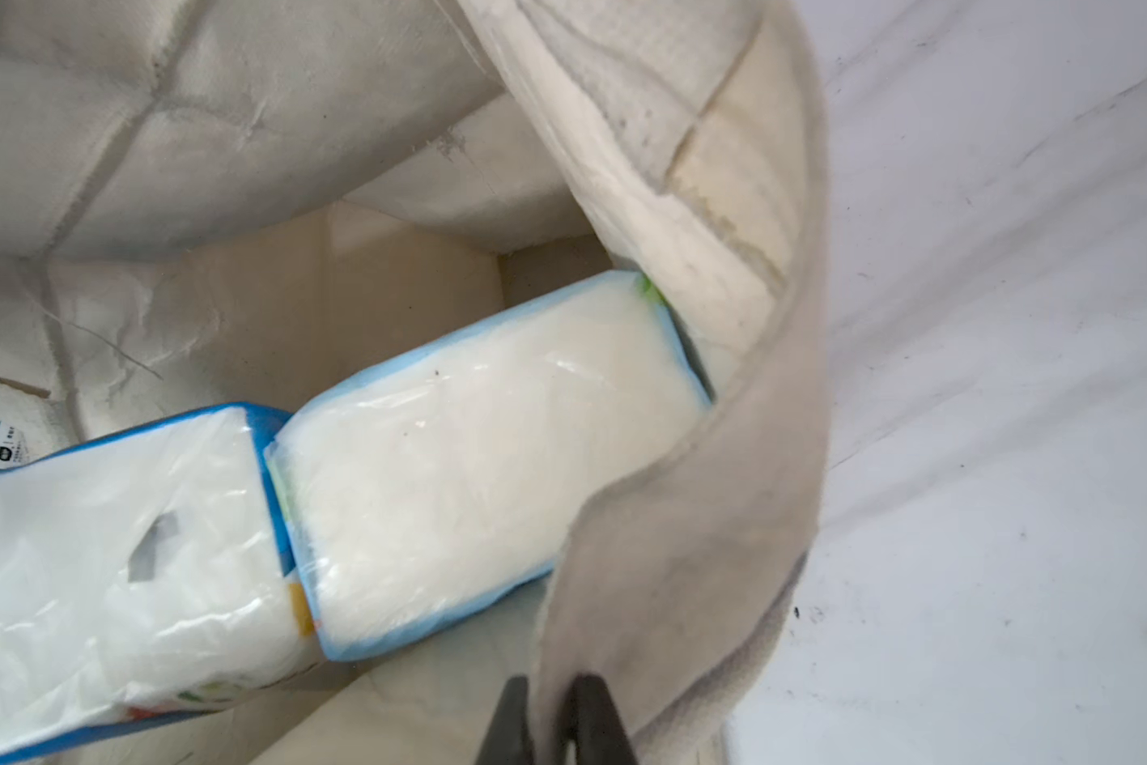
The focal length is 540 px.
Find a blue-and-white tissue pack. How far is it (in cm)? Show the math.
Position in the image: (437, 467)
Endpoints: (295, 548), (691, 368)
Span in pixels = √((691 - 295)² + (548 - 368)²) = 435 px
Actual span ≈ 9.6 cm
Depth = focal length × actual span / span in pixels = 540 × 9.6 / 435 = 11.9 cm
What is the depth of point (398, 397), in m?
0.128
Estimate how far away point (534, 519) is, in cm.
12.0
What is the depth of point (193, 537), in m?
0.127
